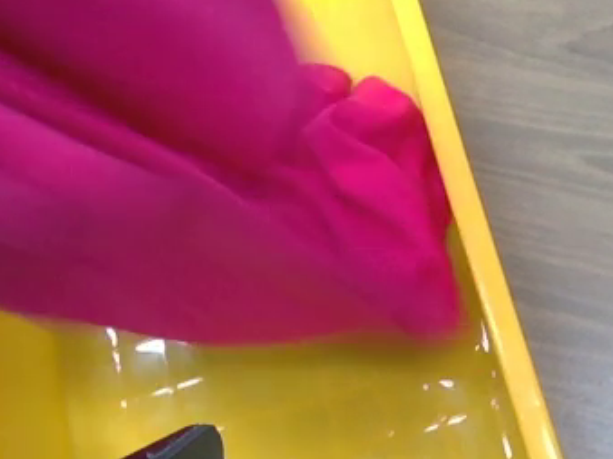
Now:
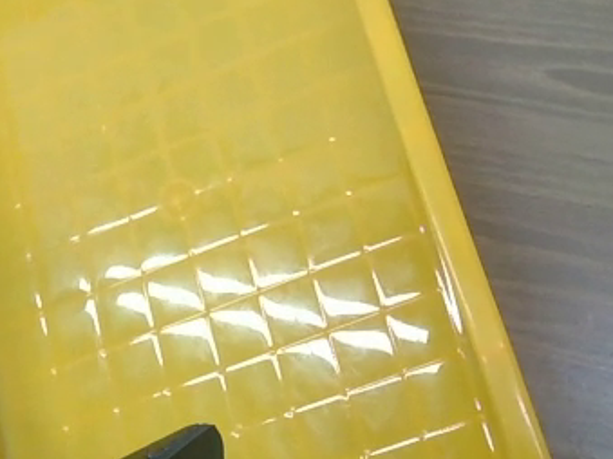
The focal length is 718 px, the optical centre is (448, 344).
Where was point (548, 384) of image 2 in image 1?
[573, 437]
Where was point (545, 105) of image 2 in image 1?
[578, 187]
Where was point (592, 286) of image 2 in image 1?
out of view
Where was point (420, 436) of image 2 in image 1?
out of view
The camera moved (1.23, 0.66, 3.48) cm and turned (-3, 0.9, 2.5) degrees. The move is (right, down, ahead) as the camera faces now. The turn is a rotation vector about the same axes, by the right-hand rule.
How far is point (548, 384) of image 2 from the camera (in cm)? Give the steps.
In image 1: (573, 437)
Lens distortion: small
With the camera's turn undone = (573, 437) rotated by (3, -0.9, -2.5) degrees = (564, 394)
Disparity in x = 564 − 548 = 16 px
Pixels from centre = 564 − 448 = 116 px
Depth = (focal length × move right − pixels from centre × move ahead) / disparity = (718 × 1.23 − 116 × 3.48) / 16 = (883.14 − 403.68) / 16 = 479.46 / 16 = 30.0 cm
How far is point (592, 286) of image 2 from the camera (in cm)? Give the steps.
In image 1: out of view, so can't triangulate
Depth by eye ≈ 29.4 cm
